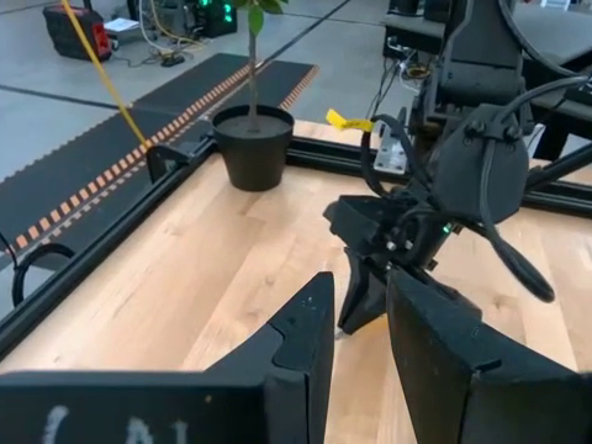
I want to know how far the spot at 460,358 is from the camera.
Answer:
Approximately 6.0 centimetres
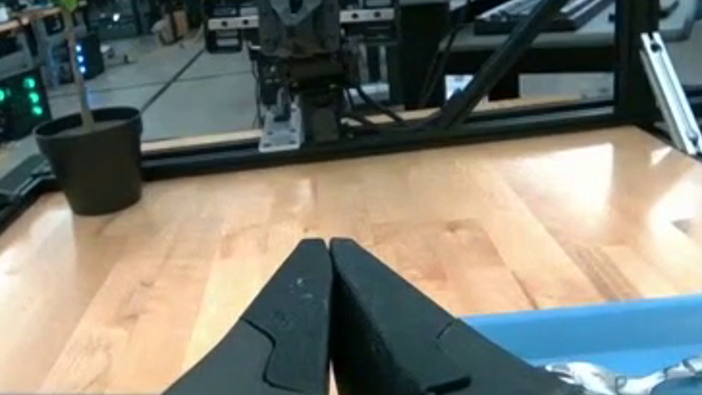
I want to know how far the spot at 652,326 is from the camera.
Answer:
Approximately 39.4 centimetres
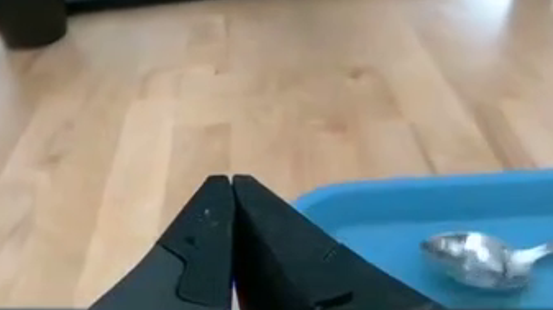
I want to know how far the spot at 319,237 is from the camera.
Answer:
Approximately 8.1 centimetres
